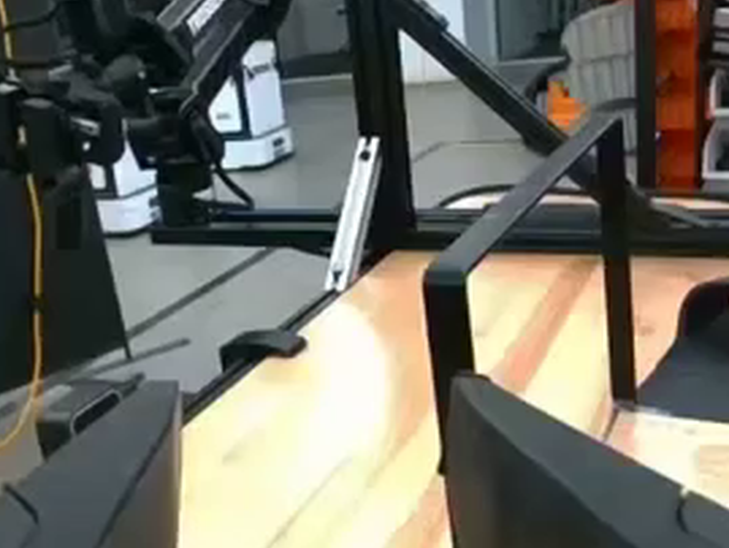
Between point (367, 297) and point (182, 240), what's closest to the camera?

Point (367, 297).

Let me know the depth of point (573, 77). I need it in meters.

Approx. 2.833 m.

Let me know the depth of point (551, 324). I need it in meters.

Approx. 0.639 m.

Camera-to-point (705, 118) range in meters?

Approx. 2.541 m.

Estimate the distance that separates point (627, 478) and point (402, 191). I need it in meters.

Approx. 0.755 m.

